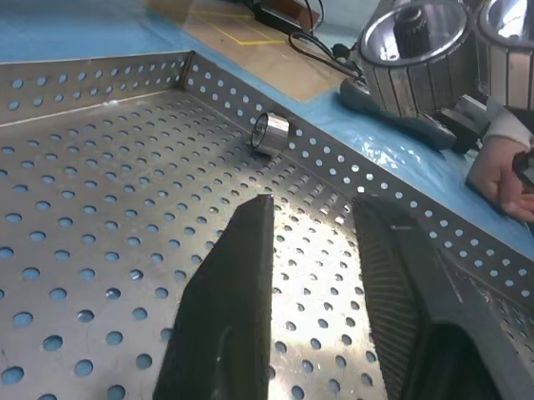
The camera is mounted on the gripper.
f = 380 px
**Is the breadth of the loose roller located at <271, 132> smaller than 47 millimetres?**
Yes.

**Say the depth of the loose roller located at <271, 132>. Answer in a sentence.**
Judging by eye, the loose roller located at <271, 132> is 305 millimetres from the camera.

